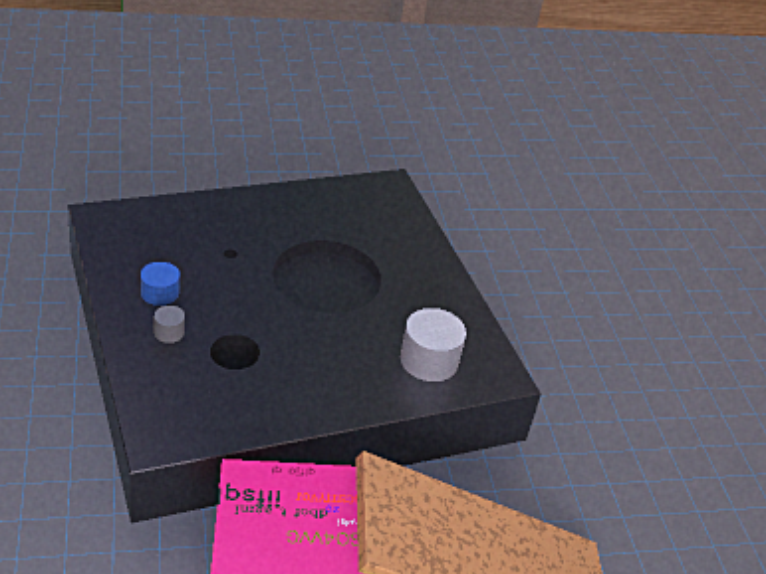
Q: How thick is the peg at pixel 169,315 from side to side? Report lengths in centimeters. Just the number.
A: 1.3
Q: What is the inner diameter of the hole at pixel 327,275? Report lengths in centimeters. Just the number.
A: 5.2
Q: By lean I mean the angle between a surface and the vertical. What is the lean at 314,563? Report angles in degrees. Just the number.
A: 90
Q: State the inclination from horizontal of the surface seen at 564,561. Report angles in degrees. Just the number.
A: 26
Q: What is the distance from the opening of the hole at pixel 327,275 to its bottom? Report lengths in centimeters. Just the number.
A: 0.8
